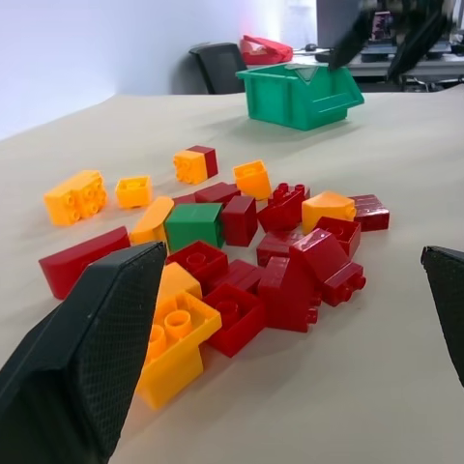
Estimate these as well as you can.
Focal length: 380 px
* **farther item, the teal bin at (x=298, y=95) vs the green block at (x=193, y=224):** The teal bin
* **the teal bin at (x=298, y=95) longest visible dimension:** 7.1 inches
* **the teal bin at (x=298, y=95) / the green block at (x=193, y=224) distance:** 13.3 inches
